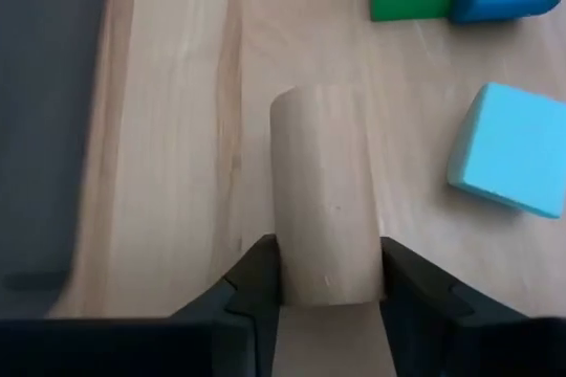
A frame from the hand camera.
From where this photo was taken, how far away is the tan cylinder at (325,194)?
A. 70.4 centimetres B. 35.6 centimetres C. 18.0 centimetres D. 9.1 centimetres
D.
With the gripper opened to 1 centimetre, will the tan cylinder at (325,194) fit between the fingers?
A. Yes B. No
B.
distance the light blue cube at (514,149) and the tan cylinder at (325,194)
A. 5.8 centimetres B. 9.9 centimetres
A.
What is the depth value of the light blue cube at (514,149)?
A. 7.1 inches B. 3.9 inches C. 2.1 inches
B.
